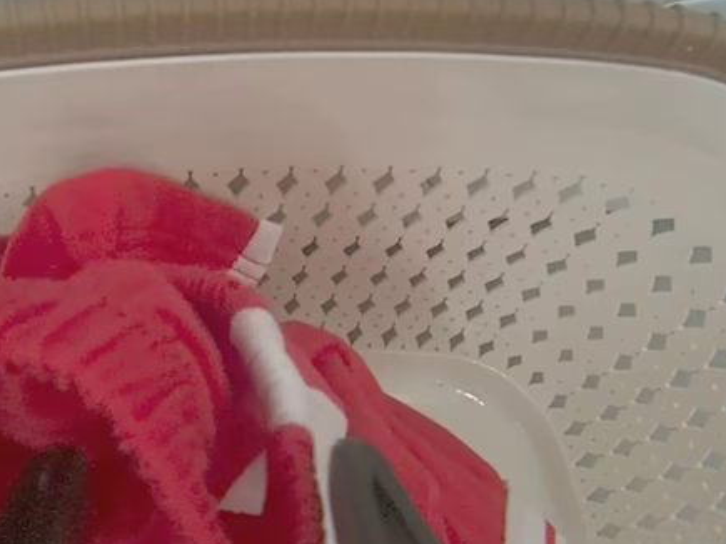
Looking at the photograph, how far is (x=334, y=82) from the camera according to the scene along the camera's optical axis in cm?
16.4

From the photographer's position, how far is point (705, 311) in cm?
19.7

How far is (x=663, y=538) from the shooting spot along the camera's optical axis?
214 millimetres

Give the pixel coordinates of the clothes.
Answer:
(72, 367)

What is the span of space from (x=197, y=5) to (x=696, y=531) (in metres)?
0.166

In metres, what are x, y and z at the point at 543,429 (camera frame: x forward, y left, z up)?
(0.241, -0.051, -0.046)

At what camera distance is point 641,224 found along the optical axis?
197mm

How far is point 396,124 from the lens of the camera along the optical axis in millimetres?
176

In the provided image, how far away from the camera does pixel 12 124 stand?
15.1 cm

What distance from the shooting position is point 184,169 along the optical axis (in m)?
0.174

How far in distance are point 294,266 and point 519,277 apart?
0.057 metres

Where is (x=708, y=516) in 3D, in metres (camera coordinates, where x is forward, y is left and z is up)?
(0.204, -0.081, -0.058)

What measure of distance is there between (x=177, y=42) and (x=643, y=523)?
0.166 m

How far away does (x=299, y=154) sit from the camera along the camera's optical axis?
17.6 centimetres
